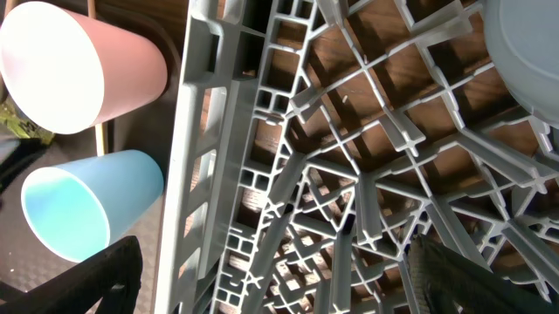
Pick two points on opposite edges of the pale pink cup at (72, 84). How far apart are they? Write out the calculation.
Actual span ≈ 7.6 cm
Endpoints: (56, 131), (95, 20)
Span in the image = sqrt((95 - 56)^2 + (131 - 20)^2) = 118 px
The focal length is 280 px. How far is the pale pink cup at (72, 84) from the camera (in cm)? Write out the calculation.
Depth = focal length * actual span / span in the image = 280 * 7.6 / 118 = 18.0 cm
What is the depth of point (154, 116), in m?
0.26
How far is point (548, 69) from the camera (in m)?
0.11
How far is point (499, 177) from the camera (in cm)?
18.6
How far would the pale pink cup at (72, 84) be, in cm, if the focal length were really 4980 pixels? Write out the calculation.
Depth = focal length * actual span / span in the image = 4980 * 7.6 / 118 = 320.7 cm
